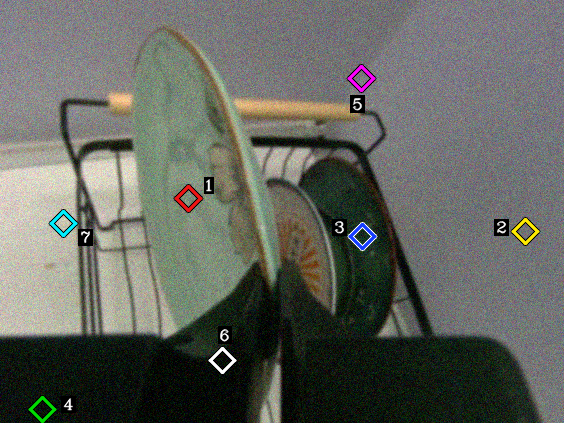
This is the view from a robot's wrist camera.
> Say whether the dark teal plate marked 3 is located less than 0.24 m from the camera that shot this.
no
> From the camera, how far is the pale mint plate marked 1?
The camera is 0.227 m from the pale mint plate marked 1.
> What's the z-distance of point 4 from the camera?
0.030 m from the camera.
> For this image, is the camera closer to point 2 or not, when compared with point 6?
no
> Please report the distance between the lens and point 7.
Depth: 0.434 m.
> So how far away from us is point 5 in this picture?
0.564 m from the camera.
